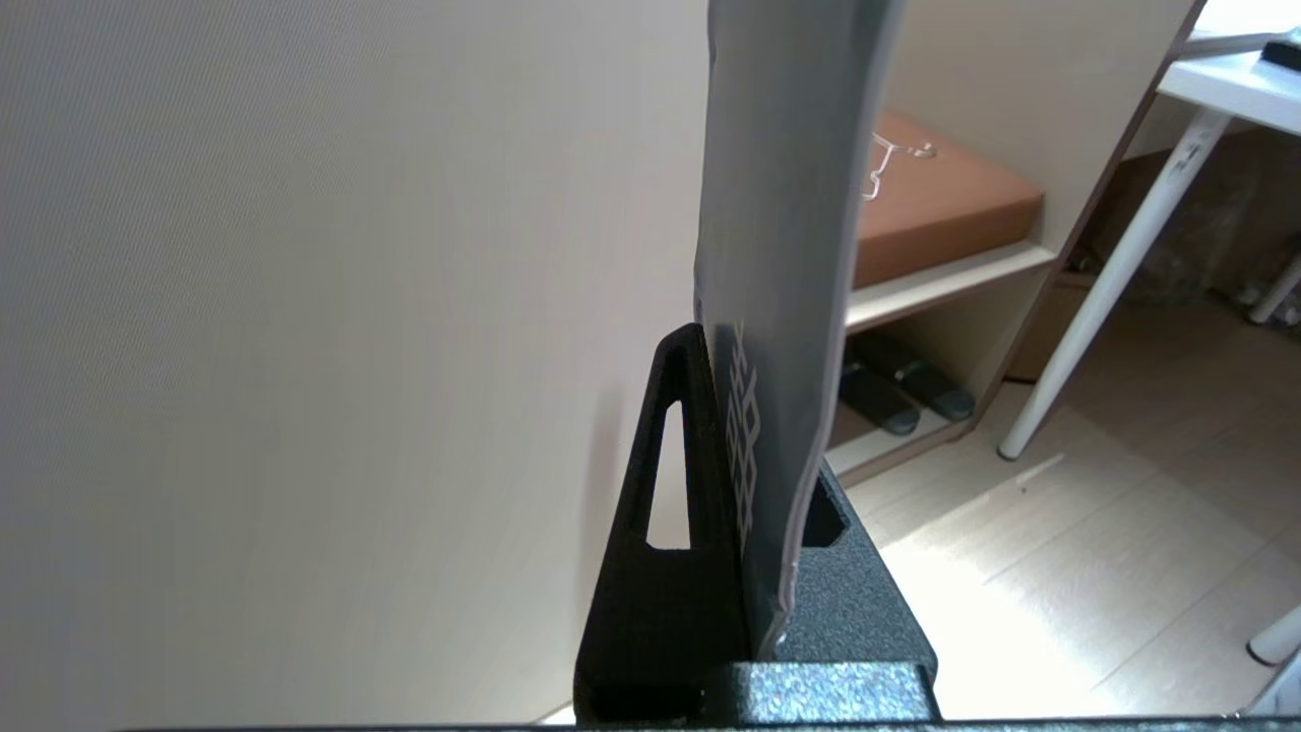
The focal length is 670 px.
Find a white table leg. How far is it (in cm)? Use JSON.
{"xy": [1203, 130], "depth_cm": 87.0}
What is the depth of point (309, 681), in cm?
55.2
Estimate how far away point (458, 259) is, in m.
0.401
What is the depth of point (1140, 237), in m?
0.976
